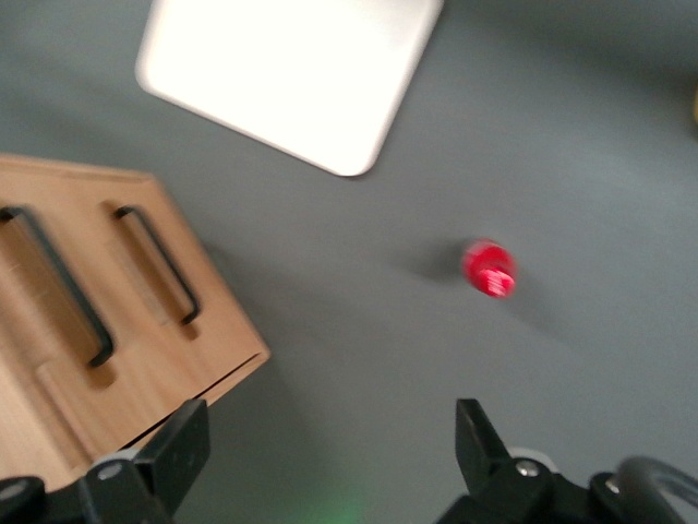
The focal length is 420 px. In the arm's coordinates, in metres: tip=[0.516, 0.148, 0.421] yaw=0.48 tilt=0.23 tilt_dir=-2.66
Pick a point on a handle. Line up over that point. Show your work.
Handle: at (11, 212)
Spot straight below the gripper: (422, 259)
Offset right in the image ≈ -0.348 m
Offset up in the image ≈ 0.075 m
Image right, in the arm's axes = (cos(yaw), sin(yaw)) = (cos(0.48), sin(0.48)) = (0.887, 0.462)
Image up, in the arm's axes = (-sin(yaw), cos(yaw)) = (-0.462, 0.887)
Move = offset right × image right + offset up × image up = -0.348 × (0.887, 0.462) + 0.075 × (-0.462, 0.887) = (-0.343, -0.094) m
New position = tip + move = (0.516, 0.148) + (-0.343, -0.094) = (0.173, 0.054) m
Length of the move = √((-0.343)² + (-0.094)²) = 0.356 m
Lined up to begin with (within 0.02 m)? 0.356 ≥ 0.02, so no
